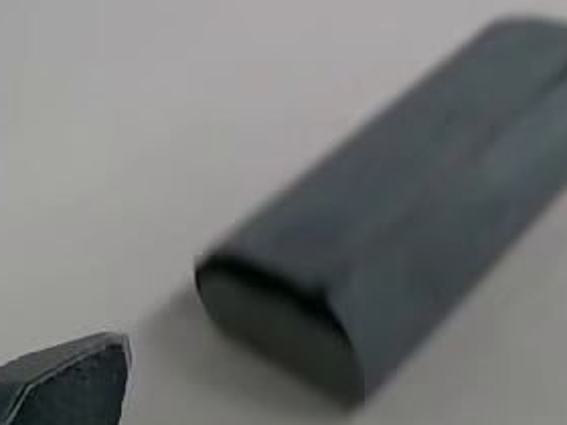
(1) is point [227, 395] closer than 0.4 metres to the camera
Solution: Yes
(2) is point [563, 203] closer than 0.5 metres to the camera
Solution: Yes
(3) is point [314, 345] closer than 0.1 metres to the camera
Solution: No
